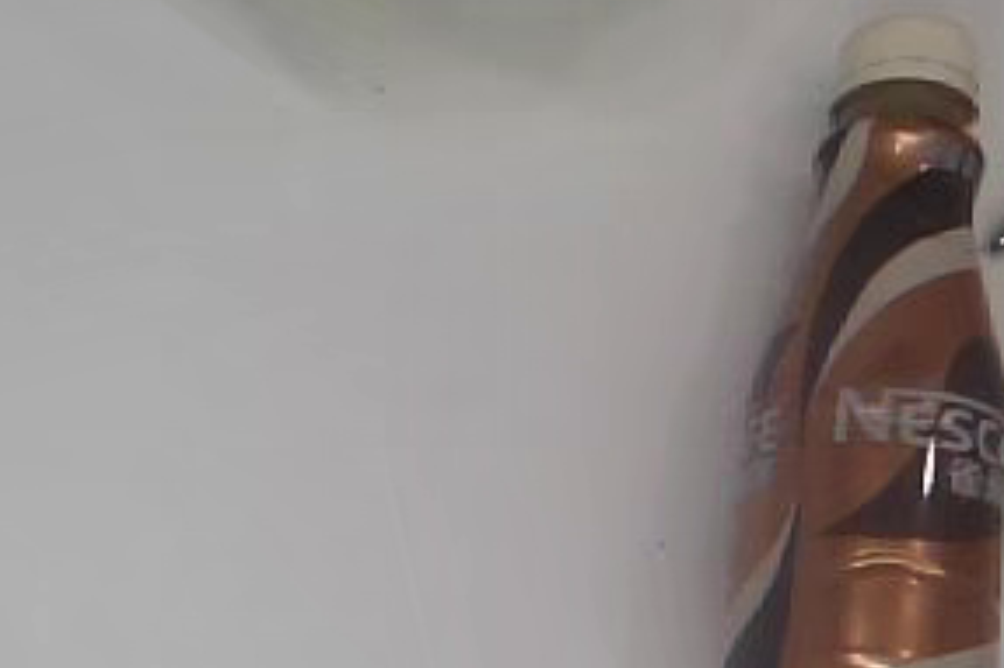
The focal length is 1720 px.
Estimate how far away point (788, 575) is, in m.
0.361
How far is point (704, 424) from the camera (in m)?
0.416
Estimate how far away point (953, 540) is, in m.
0.355
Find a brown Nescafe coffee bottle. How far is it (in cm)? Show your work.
Position in the image: (862, 617)
Opposite edges: (760, 372), (1001, 386)
Apparent size = √((1001 − 760)² + (386 − 372)²) = 241 px
Physical size ≈ 5.0 cm
Depth = focal length × physical size / apparent size = 1720 × 5.0 / 241 = 35.7 cm
